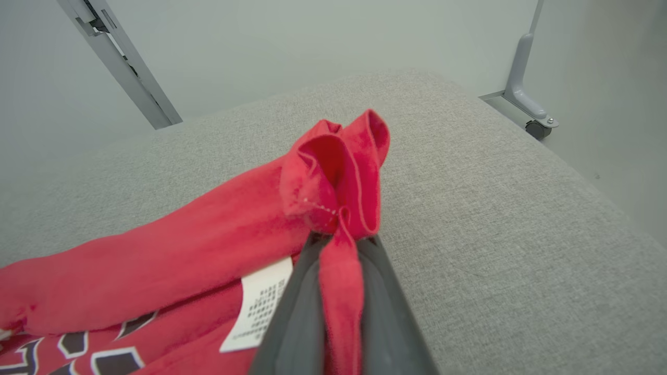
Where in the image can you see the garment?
(156, 245)

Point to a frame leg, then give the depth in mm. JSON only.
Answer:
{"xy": [526, 104], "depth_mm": 800}

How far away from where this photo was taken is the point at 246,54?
57.9 centimetres

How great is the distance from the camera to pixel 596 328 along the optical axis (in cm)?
13.0

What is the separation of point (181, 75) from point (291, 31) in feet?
0.885

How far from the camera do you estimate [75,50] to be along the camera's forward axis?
49.8 centimetres

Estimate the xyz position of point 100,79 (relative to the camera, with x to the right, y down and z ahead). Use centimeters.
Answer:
(-51.2, -23.4, 54.5)

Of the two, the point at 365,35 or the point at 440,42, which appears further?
the point at 440,42

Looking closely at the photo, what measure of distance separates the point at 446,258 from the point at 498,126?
6.39 inches

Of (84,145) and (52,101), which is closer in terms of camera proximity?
(52,101)

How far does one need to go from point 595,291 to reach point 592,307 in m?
0.011

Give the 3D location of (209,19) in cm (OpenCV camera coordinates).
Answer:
(-25.5, -34.2, 51.7)

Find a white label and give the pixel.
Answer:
(260, 305)

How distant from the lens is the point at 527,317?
0.451ft

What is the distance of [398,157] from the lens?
0.763ft

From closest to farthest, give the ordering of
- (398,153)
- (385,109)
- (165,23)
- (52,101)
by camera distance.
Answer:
(398,153), (385,109), (165,23), (52,101)

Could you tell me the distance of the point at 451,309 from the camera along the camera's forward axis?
14.5cm

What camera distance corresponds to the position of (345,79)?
1.228 feet

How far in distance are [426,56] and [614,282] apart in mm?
668

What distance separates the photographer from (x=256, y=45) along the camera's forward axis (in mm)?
570
